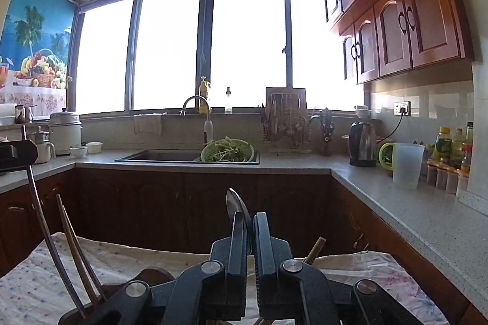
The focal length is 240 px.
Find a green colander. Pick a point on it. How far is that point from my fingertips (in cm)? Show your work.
Where the fingertips would meet: at (248, 222), depth ≈ 12.9 cm
Green colander: at (227, 151), depth ≈ 139.8 cm
Ahead = object depth - fingertip depth = 139.8 - 12.9 = 126.9 cm
Right of the fingertips ≈ -10.9 cm
Down from the fingertips ≈ -6.1 cm
Distance = √(ahead² + right² + down²) = √(126.9² + (-10.9)² + (-6.1)²) = 127.5 cm
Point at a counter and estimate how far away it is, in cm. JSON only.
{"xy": [418, 201], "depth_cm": 60.6}
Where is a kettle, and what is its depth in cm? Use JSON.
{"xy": [362, 142], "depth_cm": 113.4}
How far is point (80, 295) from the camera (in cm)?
29.1
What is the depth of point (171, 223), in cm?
120.0
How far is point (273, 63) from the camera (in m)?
1.774
